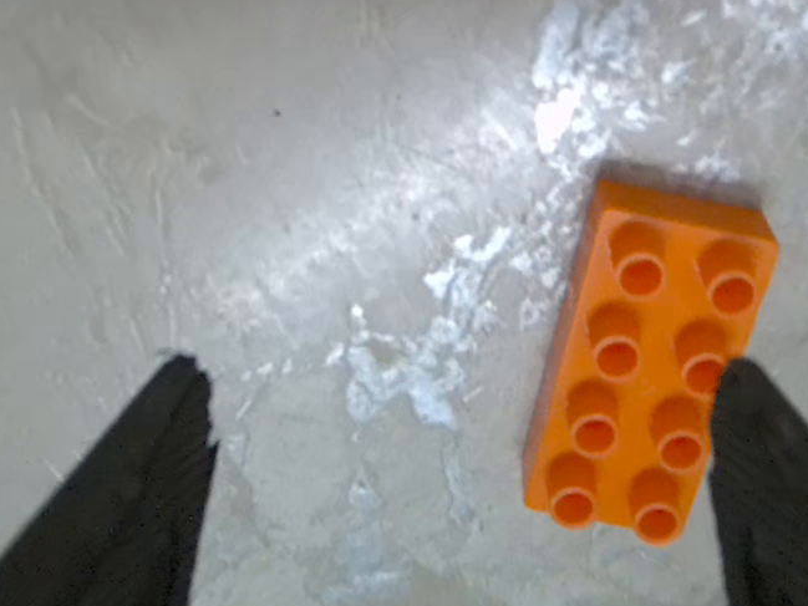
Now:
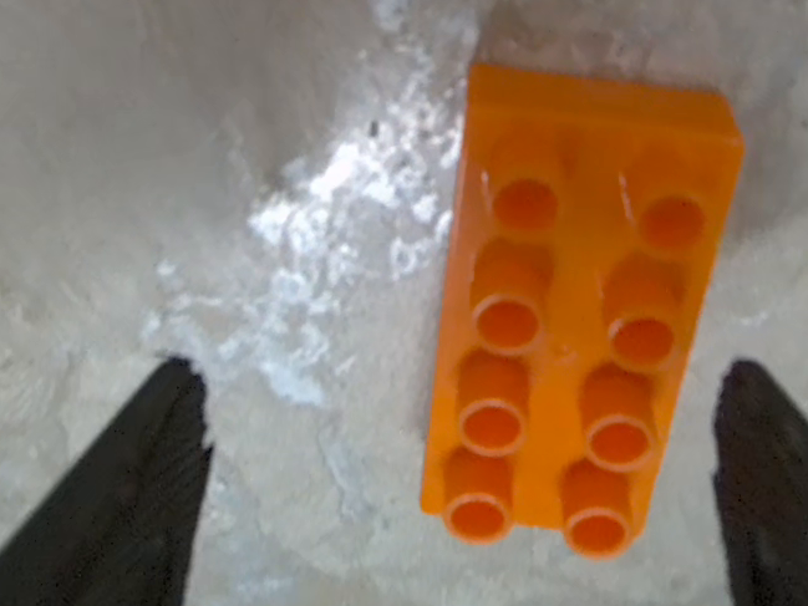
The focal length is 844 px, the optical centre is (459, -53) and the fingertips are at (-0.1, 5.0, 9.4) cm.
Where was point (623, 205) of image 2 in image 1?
[698, 282]
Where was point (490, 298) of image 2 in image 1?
[607, 339]
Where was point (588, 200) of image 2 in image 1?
[676, 277]
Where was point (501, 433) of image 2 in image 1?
[600, 441]
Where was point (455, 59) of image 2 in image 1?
[586, 175]
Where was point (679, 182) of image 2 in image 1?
[737, 268]
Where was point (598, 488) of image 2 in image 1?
[659, 489]
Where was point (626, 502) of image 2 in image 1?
[677, 500]
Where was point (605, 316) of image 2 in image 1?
[679, 359]
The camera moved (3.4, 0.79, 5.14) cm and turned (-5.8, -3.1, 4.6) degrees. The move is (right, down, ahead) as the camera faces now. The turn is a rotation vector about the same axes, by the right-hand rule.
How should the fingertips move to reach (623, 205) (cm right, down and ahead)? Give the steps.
In image 1: (698, 282)
Lens distortion: small
With the camera's turn undone = (698, 282) rotated by (5.8, 3.1, -4.6) degrees = (762, 170)
Shift in x = 762 - 623 = 139 px
Pixels from centre = 762 - 459 = 303 px
Depth = (focal length * move right - pixels from centre * move ahead) / shift = (844 * 3.4 - 303 * 5.14) / 139 = (2869.6 - 1557.42) / 139 = 1312.18 / 139 = 9.4 cm
Right of the camera: about 1.8 cm
Down from the camera: about 2.7 cm
From the fingertips = (right, down, depth) - fingertips = (1.8, 2.7, 9.4) - (-0.1, 5.0, 9.4) = (1.9, -2.3, 0.0) cm
Between the fingers? no
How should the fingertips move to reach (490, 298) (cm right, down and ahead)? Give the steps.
In image 1: (607, 339)
Lens distortion: small
With the camera's turn undone = (607, 339) rotated by (5.8, 3.1, -4.6) degrees = (675, 229)
Shift in x = 675 - 490 = 185 px
Pixels from centre = 675 - 459 = 216 px
Depth = (focal length * move right - pixels from centre * move ahead) / shift = (844 * 3.4 - 216 * 5.14) / 185 = (2869.6 - 1110.24) / 185 = 1759.36 / 185 = 9.5 cm
Right of the camera: about 0.3 cm
Down from the camera: about 3.7 cm
From the fingertips = (right, down, depth) - fingertips = (0.3, 3.7, 9.5) - (-0.1, 5.0, 9.4) = (0.4, -1.3, 0.1) cm
Between the fingers? maybe
